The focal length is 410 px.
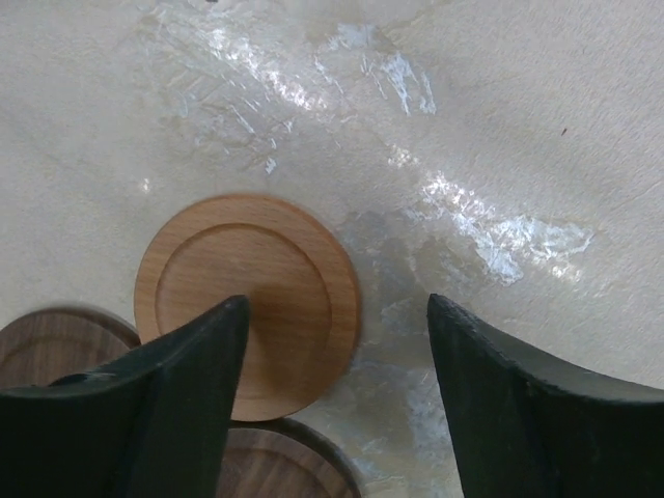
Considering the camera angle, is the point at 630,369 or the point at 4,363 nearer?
the point at 630,369

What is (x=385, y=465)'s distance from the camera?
0.546 feet

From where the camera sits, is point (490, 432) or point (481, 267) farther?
point (481, 267)

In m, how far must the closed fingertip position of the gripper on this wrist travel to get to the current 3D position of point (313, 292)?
0.01

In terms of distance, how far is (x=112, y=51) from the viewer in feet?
0.51

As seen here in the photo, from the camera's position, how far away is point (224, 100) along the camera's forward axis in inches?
6.02

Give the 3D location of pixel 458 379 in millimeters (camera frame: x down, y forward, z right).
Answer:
(34, 112, 33)

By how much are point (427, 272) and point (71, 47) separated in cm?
16.2

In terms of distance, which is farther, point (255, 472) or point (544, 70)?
point (255, 472)

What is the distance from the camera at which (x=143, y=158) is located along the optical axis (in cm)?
15.9

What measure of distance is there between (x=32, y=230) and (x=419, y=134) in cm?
16.2

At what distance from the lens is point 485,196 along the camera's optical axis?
0.15 m

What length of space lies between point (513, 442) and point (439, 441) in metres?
0.09

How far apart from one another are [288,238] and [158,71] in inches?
3.20

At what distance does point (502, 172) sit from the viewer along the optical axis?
14.6cm

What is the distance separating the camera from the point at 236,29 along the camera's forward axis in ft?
0.49

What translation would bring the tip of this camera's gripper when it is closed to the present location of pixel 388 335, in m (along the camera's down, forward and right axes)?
(0.013, 0.009, 0.020)

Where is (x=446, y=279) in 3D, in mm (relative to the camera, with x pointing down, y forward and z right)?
(9, 154, 40)

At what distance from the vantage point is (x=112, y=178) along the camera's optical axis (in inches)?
6.36

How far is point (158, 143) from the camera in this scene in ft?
0.52

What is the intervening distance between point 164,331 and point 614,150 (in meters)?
0.18

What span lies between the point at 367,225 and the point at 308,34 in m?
0.07

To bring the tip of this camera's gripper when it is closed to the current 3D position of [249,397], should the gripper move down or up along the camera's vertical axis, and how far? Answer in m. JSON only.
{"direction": "down", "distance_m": 0.039}

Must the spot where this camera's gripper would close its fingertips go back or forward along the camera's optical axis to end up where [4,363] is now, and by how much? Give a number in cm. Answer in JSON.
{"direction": "forward", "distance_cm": 2.3}

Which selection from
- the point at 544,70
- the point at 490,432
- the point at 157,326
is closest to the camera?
the point at 490,432

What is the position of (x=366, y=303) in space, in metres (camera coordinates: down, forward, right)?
(0.019, 0.158, 0.010)

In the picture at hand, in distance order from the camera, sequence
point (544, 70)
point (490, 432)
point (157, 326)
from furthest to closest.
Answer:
point (157, 326) > point (544, 70) > point (490, 432)
